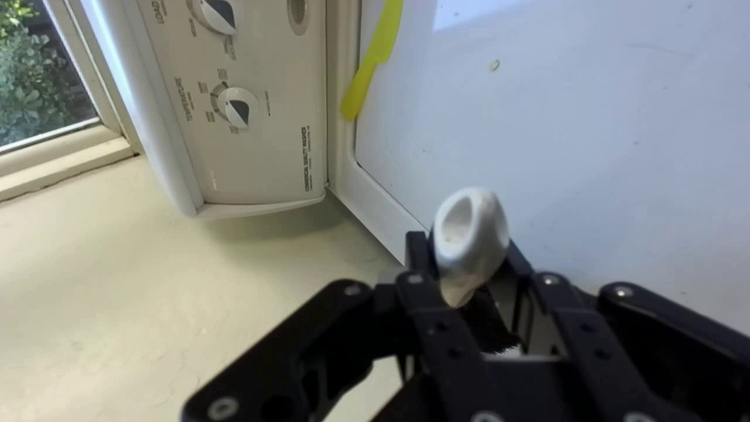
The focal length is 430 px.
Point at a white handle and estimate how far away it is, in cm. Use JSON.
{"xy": [470, 229], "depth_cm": 14.8}
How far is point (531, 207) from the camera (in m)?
0.304
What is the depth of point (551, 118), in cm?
26.2
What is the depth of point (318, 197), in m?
0.538
